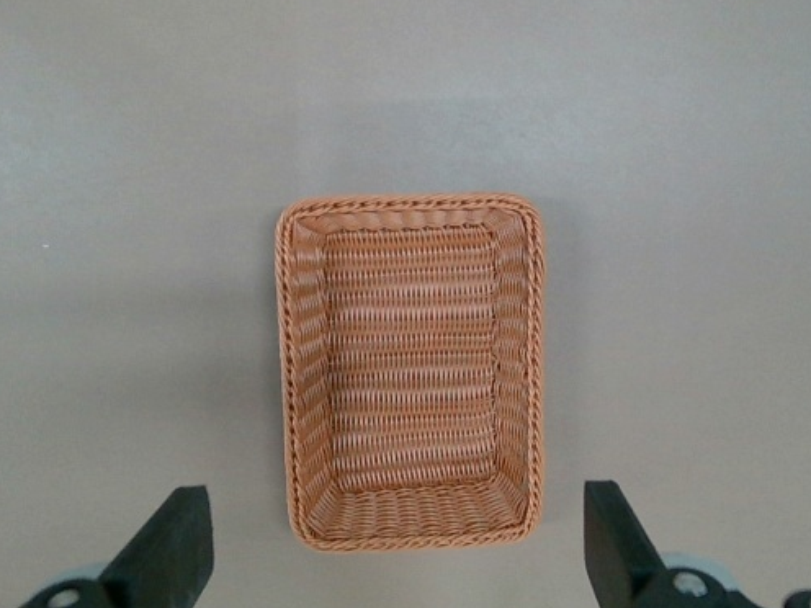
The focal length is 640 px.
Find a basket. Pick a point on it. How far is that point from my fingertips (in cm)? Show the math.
Where the fingertips would meet: at (398, 494), depth: about 16.4 cm
Basket: at (409, 295), depth: about 63.7 cm
Ahead = object depth - fingertip depth = 63.7 - 16.4 = 47.3 cm
Right of the fingertips: about -2.0 cm
Down from the fingertips: about -2.9 cm
Total distance = sqrt(ahead^2 + right^2 + down^2) = sqrt(47.3^2 + (-2.0)^2 + (-2.9)^2) = 47.4 cm
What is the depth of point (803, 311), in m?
0.657
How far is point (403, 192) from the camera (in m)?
0.625
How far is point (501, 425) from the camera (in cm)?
66.1
